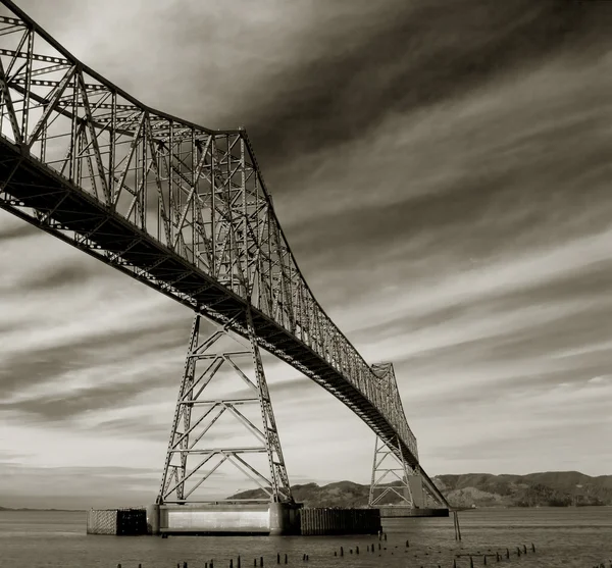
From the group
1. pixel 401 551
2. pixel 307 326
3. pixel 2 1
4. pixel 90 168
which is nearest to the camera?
pixel 2 1

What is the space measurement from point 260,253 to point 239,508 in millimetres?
19699

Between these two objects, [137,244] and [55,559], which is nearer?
[137,244]

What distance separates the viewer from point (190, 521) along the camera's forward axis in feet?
152

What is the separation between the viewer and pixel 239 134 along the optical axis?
176ft

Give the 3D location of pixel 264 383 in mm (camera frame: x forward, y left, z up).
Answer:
(48312, 2929, -7087)

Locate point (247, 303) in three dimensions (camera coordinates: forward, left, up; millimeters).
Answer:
(49719, 4279, -1414)

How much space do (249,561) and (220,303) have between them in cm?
1788

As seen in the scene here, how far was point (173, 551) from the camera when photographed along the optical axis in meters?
46.0

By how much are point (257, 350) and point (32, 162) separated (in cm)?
2383

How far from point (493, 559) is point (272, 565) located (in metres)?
18.1

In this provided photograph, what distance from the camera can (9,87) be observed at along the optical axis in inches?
1161

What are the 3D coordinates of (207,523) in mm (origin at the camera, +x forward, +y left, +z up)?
(45688, 6599, -16070)

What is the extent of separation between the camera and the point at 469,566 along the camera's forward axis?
4234 centimetres

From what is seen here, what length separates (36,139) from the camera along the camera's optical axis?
29.2 metres

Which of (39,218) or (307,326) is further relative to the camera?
(307,326)

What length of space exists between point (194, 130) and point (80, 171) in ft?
52.1

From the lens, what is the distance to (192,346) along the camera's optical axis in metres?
50.6

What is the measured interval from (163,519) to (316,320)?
30155 millimetres

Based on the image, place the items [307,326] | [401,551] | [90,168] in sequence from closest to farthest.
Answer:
[90,168]
[401,551]
[307,326]

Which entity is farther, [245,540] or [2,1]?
[245,540]

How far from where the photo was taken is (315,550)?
47.1 m

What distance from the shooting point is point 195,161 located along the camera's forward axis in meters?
47.4
